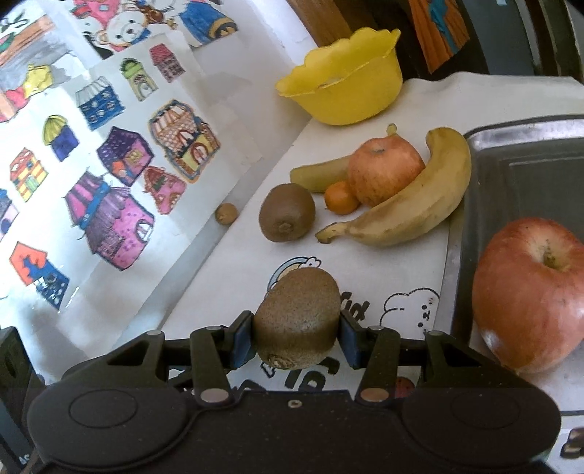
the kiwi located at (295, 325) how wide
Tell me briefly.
Maybe 3.9 cm.
